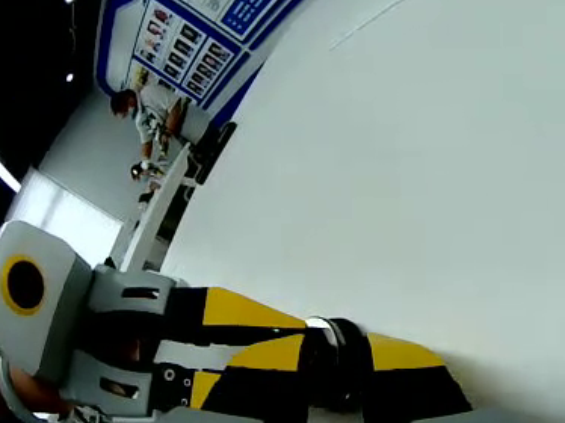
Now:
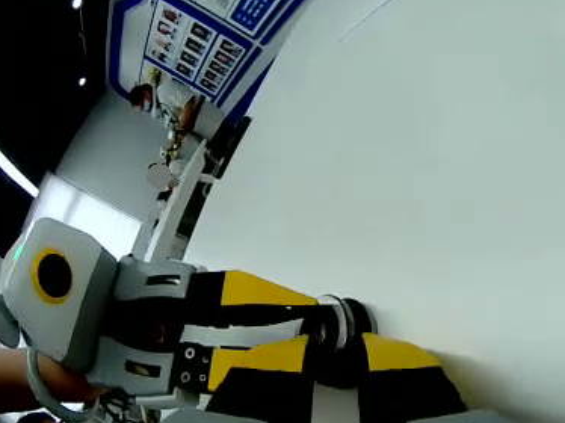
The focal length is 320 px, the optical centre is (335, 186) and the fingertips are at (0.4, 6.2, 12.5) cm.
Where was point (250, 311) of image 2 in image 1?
[233, 332]
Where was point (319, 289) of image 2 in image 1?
[306, 310]
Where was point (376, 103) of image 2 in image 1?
[369, 118]
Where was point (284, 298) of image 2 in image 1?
[271, 319]
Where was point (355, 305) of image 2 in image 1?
[345, 326]
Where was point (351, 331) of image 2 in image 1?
[342, 353]
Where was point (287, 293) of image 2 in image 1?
[274, 314]
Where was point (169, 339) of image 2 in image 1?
[147, 357]
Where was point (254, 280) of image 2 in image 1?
[239, 298]
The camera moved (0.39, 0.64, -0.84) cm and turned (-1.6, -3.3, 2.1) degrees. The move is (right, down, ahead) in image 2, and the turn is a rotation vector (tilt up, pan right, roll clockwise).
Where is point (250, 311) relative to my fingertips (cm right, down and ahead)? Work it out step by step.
Match in image 1: (233, 332)
Lens distortion: too large to triangulate
Depth: about 13.7 cm
Right of the camera: about -4.0 cm
Down from the camera: about 5.8 cm
Offset = (right, down, depth) - fingertips = (-4.0, 5.8, 13.7) - (0.4, 6.2, 12.5) = (-4.4, -0.4, 1.2) cm
Would closing now pinch that exact spot? maybe
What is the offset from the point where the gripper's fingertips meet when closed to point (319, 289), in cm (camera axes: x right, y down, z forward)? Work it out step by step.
Match in image 1: (306, 310)
Lens distortion: too large to triangulate
Depth: about 18.6 cm
Right of the camera: about -1.0 cm
Down from the camera: about 6.2 cm
Offset = (right, down, depth) - fingertips = (-1.0, 6.2, 18.6) - (0.4, 6.2, 12.5) = (-1.4, 0.0, 6.1) cm
Would closing now pinch that exact spot? no
